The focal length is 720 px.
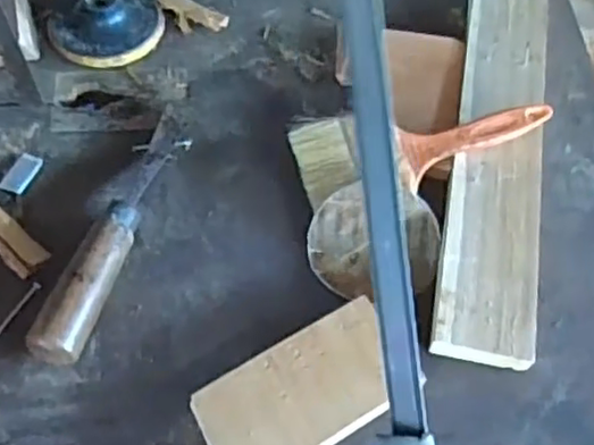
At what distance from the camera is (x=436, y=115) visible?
1.868 ft

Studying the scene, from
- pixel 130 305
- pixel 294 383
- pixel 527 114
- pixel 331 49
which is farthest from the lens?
pixel 331 49

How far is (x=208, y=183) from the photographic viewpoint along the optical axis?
1.797ft

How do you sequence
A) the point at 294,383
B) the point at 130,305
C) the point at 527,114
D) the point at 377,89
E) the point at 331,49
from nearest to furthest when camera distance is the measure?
the point at 377,89, the point at 294,383, the point at 130,305, the point at 527,114, the point at 331,49

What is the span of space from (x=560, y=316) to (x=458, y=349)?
0.296 ft

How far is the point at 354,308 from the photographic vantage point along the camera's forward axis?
0.477 metres

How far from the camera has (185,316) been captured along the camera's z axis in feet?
1.604

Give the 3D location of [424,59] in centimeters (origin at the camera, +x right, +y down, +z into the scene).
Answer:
(10.4, -13.3, 59.7)

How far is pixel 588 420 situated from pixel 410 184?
200mm

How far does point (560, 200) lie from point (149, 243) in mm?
309

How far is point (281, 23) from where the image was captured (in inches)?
24.98

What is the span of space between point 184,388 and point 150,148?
0.185m

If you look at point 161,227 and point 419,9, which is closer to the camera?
point 161,227

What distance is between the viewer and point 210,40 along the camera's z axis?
24.45 inches

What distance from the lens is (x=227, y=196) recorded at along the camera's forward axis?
54.3cm

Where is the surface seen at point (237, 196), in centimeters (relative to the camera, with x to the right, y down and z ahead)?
(-4.4, -1.9, 54.2)

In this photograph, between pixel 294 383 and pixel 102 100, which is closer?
pixel 294 383

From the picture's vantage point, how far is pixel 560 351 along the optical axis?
483 mm

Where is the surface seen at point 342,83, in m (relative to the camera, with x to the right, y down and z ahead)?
(0.037, -0.113, 0.594)

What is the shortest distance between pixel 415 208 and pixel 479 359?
121mm

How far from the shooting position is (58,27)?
611mm

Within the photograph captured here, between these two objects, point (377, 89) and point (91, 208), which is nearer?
point (377, 89)

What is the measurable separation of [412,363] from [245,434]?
21.4 centimetres
